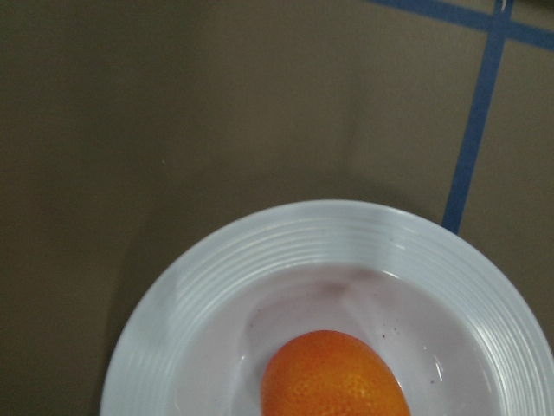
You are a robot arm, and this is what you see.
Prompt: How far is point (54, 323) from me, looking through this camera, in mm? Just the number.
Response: 220

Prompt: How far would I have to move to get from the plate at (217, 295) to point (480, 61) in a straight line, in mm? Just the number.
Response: 189

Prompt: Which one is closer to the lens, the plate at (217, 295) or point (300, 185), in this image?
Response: plate at (217, 295)

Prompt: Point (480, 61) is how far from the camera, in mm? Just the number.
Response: 222

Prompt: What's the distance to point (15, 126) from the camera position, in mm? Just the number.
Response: 220

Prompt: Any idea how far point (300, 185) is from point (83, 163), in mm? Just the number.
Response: 120

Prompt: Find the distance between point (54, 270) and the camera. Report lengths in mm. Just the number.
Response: 220

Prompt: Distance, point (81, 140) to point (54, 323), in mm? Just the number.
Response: 101

